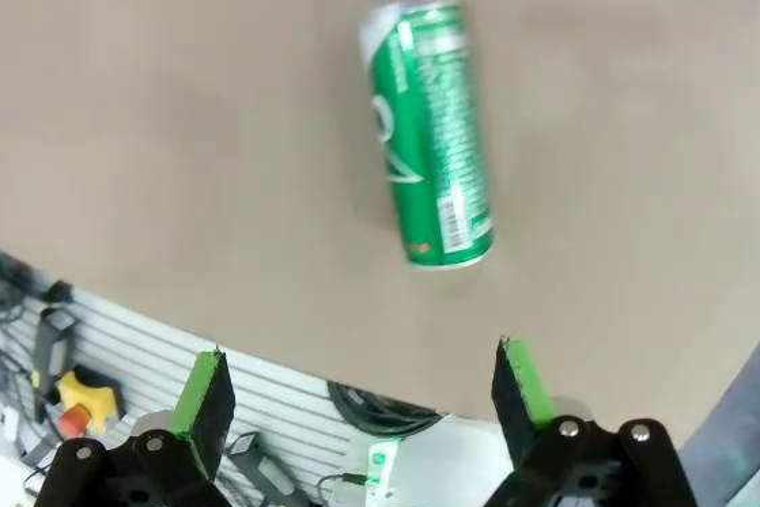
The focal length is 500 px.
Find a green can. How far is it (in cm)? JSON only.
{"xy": [415, 42], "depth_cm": 21.5}
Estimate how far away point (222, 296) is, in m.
0.357
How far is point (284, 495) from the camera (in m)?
0.594
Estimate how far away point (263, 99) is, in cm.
29.6
